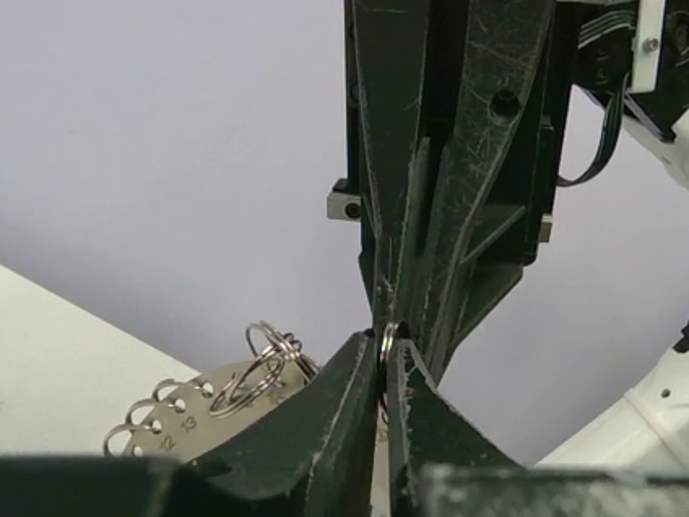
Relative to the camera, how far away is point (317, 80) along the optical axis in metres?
0.664

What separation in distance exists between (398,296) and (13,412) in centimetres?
48.1

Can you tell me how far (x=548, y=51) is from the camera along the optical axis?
7.34 inches

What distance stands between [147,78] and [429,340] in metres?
0.611

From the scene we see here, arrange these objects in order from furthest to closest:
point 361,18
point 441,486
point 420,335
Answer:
point 361,18, point 420,335, point 441,486

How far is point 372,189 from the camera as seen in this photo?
17.1 centimetres

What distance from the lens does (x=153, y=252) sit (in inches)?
29.02

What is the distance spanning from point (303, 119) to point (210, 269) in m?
0.199

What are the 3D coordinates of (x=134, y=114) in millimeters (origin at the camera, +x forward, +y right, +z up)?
(697, -220, 151)

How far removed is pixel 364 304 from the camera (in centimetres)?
72.8

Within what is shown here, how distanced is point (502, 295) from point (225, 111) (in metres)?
0.539

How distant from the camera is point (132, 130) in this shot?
0.702m

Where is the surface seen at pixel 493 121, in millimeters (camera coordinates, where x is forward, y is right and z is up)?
(167, 39, 36)

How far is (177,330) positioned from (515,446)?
0.425 meters

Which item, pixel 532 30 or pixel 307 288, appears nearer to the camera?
pixel 532 30

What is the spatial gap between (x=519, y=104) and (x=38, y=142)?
2.200 feet

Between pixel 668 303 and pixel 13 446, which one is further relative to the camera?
pixel 668 303

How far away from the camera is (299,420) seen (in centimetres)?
9.3

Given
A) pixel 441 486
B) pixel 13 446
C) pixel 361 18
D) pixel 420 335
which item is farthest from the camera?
pixel 13 446

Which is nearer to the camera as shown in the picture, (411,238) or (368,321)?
(411,238)

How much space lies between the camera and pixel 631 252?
0.672 m

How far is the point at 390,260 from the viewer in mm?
163

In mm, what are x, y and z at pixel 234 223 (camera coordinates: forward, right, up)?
(717, -119, 38)
